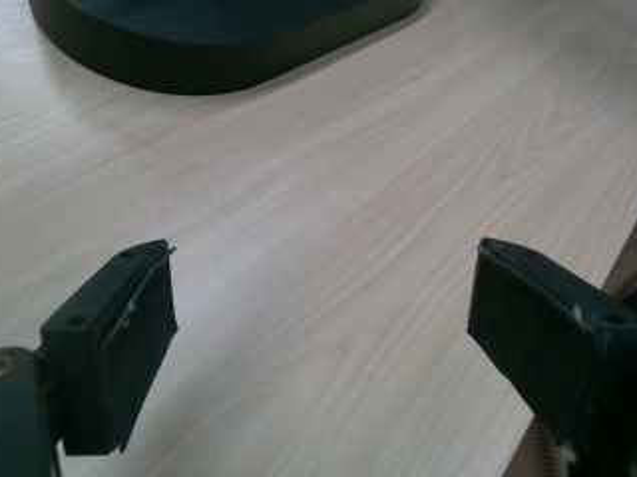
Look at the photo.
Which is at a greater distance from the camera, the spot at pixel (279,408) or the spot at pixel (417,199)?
The spot at pixel (417,199)
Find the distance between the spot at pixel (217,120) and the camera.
8 inches
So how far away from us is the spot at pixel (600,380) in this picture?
3 inches
